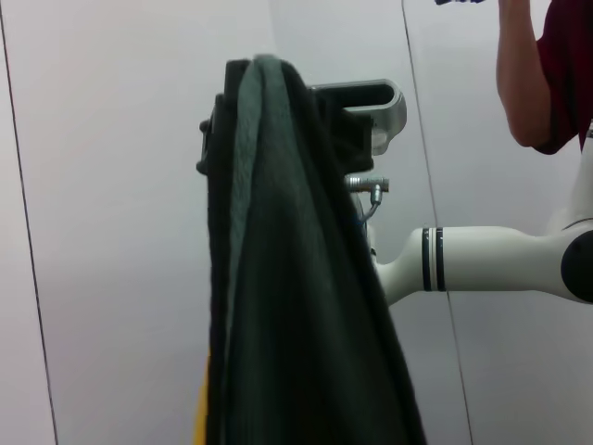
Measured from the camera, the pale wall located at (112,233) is 74.3 centimeters away.
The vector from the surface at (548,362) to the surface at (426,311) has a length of 28.1 centimeters.
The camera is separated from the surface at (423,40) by 118.5 centimeters.
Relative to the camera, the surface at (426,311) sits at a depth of 114.1 centimeters.
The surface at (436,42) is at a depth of 119.1 centimeters.
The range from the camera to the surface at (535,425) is 116.3 centimeters.
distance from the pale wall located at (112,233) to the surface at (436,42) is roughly 80.4 centimeters
